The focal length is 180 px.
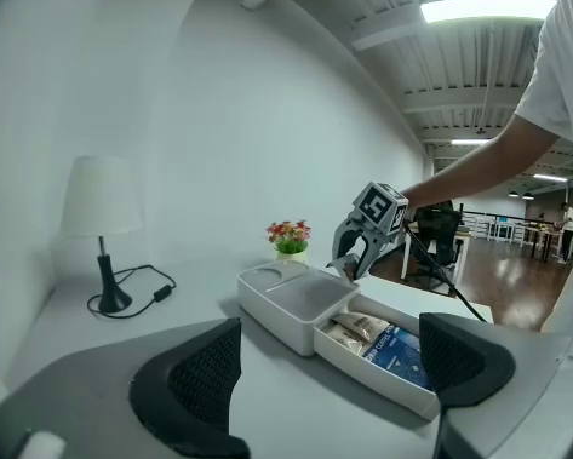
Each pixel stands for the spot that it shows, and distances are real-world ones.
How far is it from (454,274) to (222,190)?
2.959 meters

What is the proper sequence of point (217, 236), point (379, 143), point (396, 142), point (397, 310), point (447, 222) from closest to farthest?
point (397, 310) → point (217, 236) → point (447, 222) → point (379, 143) → point (396, 142)

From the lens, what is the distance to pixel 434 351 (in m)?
0.053

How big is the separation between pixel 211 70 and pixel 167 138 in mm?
466

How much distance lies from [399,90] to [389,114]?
22.65 inches

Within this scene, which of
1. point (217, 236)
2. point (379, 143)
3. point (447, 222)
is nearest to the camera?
point (217, 236)

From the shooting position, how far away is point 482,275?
184.2 centimetres

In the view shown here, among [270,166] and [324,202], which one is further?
[324,202]

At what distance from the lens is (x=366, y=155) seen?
197.9 centimetres

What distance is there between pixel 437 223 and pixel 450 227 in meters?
0.143

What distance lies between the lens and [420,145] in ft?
11.534

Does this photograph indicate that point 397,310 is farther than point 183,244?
No

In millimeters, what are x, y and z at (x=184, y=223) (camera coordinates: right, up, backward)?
(-537, 29, -939)

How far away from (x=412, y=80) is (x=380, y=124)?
0.972 meters

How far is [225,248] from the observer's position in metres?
1.120

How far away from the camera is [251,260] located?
80.3 cm

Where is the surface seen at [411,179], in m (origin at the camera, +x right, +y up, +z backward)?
(2.751, 1.126, -3.388)

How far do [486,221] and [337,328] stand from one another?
6144mm

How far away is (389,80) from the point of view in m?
1.955

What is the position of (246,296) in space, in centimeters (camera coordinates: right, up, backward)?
(-9.8, -15.7, -42.9)

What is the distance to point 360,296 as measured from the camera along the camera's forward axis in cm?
39.1

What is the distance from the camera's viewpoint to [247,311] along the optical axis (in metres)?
0.438

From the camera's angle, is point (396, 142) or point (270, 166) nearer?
point (270, 166)
